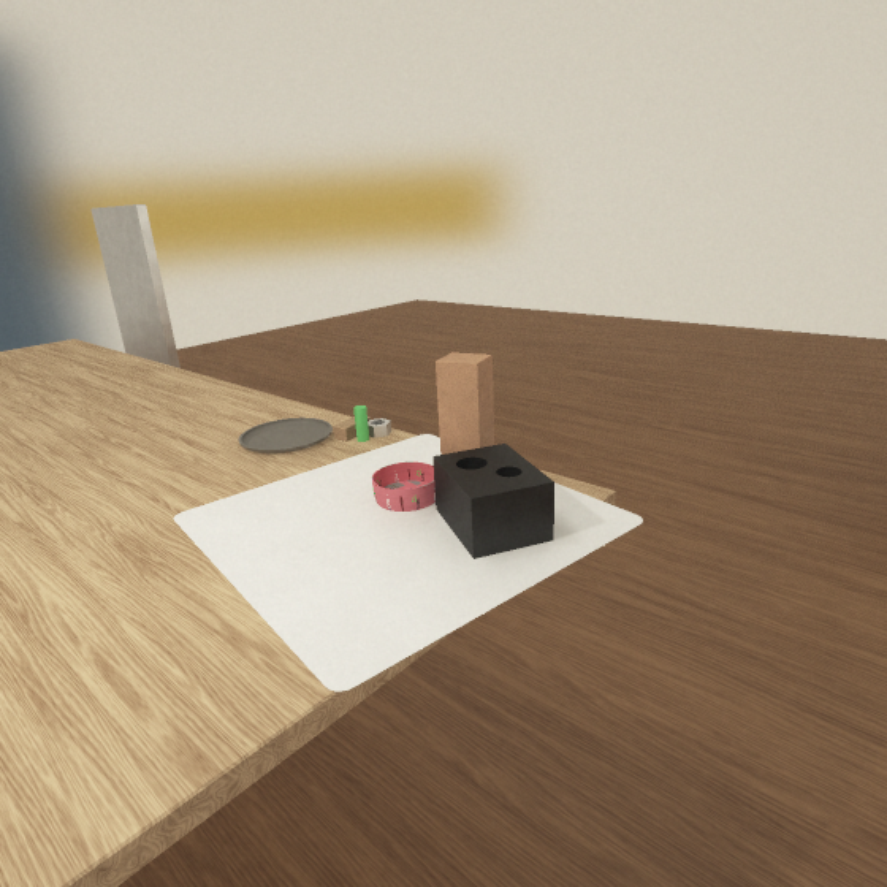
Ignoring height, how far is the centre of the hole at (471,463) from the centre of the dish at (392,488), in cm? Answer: 11.0
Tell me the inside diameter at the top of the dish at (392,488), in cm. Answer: 8.6
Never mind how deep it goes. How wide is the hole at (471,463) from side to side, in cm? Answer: 3.7
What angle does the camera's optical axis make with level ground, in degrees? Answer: 21
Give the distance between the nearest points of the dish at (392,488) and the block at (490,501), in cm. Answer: 1.1
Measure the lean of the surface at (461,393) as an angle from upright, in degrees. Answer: 0
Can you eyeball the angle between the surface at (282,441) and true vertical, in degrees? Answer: 86
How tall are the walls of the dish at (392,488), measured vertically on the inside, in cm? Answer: 2.7
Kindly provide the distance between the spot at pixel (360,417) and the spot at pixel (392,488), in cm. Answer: 21.3
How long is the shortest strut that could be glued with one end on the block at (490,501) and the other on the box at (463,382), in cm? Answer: 0.8
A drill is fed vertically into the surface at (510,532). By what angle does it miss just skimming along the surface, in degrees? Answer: 0
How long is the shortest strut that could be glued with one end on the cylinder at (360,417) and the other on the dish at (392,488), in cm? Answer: 18.9
